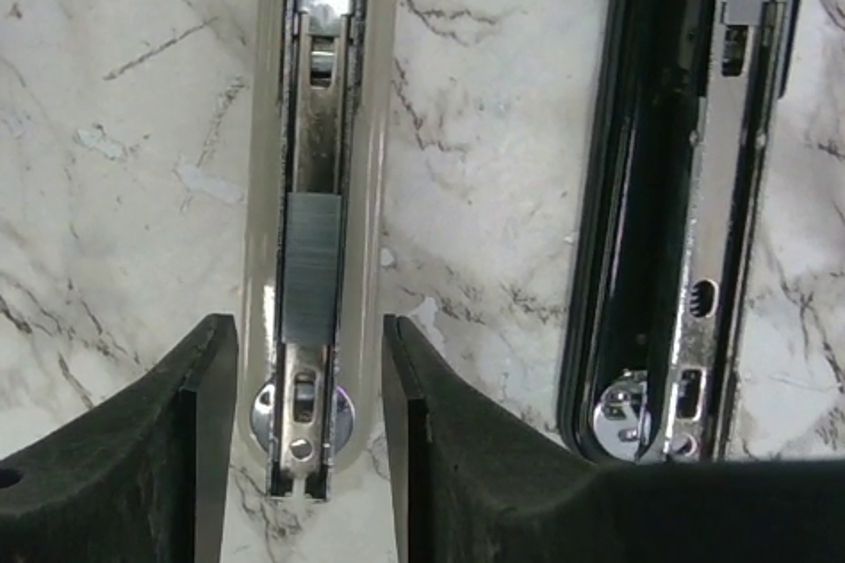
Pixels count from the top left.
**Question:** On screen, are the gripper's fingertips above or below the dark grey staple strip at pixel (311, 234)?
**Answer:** below

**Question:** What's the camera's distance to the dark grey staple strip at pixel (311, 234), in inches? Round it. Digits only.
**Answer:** 7

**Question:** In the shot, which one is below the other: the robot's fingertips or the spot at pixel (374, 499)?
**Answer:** the spot at pixel (374, 499)

